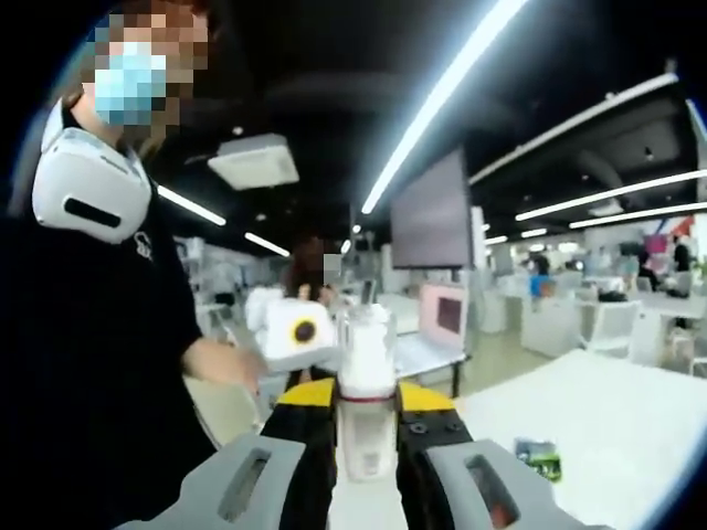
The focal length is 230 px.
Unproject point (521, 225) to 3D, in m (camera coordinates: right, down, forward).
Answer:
(3.635, -1.213, 4.615)

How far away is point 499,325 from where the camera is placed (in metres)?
3.329

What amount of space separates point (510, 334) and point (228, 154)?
4721mm

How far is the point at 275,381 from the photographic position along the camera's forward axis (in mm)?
193

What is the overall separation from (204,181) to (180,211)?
5.455 feet

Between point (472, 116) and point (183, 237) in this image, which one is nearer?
point (472, 116)

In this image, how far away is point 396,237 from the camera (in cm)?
110.4

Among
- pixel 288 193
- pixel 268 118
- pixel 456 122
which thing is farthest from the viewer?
pixel 288 193

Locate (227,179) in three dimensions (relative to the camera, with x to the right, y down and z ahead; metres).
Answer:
(-1.805, -1.248, 2.415)

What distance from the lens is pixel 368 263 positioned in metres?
5.093

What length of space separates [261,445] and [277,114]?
8.736 ft

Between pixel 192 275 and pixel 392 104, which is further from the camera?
pixel 192 275

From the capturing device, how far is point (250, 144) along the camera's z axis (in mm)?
2033

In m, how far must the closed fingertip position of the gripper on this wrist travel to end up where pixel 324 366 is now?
0.123

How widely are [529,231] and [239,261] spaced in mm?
7084

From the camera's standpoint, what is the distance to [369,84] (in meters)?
1.623

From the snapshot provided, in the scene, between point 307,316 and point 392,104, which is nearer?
point 307,316

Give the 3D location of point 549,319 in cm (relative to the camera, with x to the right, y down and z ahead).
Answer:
(212.8, 50.2, 212.6)

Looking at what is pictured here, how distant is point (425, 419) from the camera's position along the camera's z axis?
0.076 metres

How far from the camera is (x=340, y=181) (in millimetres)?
3630

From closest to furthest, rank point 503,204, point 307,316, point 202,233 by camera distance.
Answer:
1. point 307,316
2. point 503,204
3. point 202,233

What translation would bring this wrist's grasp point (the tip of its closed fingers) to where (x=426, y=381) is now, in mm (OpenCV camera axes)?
(596, 1030, 2089)

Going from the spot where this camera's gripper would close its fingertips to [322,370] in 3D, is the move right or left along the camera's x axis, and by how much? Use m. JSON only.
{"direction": "left", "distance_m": 0.060}

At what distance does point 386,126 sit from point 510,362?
3179 millimetres

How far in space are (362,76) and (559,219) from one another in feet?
16.698

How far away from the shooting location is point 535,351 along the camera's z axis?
243.7 centimetres

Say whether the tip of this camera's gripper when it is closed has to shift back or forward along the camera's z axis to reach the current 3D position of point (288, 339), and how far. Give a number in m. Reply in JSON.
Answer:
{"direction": "forward", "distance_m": 0.073}
